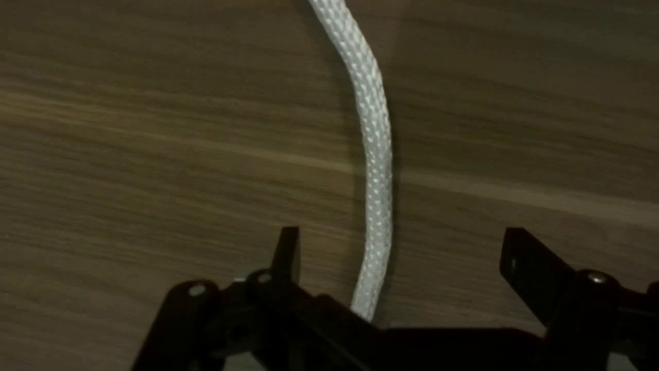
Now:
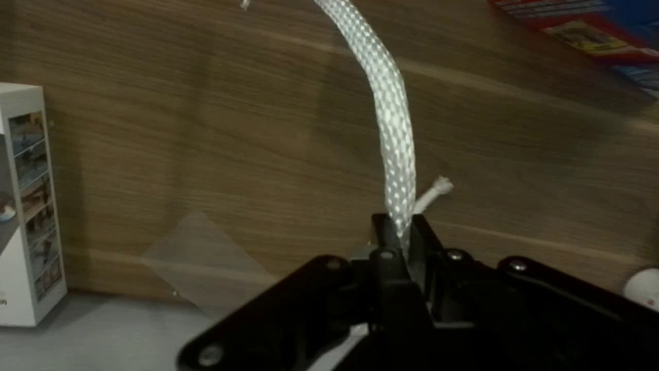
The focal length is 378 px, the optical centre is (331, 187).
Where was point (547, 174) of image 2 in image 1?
out of view
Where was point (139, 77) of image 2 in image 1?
[36, 230]
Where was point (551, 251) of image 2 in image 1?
out of view
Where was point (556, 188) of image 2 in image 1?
out of view
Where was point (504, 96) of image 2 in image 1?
out of view
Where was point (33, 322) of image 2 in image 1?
out of view
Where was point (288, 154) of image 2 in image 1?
hidden
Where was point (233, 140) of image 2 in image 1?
hidden
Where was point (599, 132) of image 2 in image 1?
out of view
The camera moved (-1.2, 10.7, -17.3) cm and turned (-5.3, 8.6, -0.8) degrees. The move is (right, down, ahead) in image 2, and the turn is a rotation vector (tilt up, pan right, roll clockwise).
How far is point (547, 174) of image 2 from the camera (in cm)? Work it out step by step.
In image 1: out of view, so can't triangulate
Estimated depth ~ 43.1 cm
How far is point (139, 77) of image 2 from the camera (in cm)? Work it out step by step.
In image 1: (36, 230)
Lens distortion: small
Without the rotation = (36, 230) rotated by (5.3, -8.6, 0.8) degrees = (-66, 193)
Parallax in x = -66 - 139 = -205 px
Pixels from centre = -66 - 331 = -397 px
Depth = (focal length * move right - pixels from centre * move ahead) / parallax = (378 * (-1.2) - (-397) * (-17.3)) / (-205) = (-453.6 - 6868.1) / (-205) = -7321.7 / (-205) = 35.7 cm
